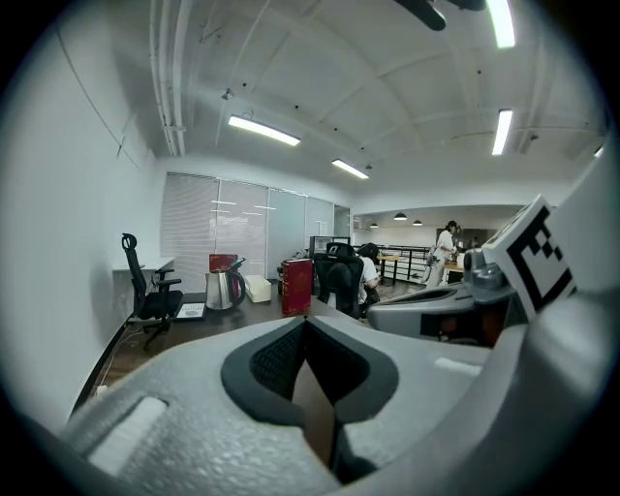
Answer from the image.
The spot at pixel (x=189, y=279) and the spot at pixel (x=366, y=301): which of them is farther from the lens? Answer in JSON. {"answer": "spot at pixel (x=189, y=279)"}
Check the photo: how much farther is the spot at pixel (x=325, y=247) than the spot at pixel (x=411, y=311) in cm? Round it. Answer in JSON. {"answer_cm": 294}
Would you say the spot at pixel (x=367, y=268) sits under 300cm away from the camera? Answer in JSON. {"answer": true}
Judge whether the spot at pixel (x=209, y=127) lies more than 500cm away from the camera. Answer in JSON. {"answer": false}
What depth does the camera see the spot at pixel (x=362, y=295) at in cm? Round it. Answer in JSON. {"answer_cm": 151}
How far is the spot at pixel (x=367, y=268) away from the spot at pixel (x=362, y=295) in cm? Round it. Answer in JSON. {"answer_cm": 33}
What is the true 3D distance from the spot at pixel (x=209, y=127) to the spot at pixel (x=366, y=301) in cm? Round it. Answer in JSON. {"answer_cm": 422}
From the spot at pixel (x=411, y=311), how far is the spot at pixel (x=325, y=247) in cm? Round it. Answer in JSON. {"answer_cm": 296}
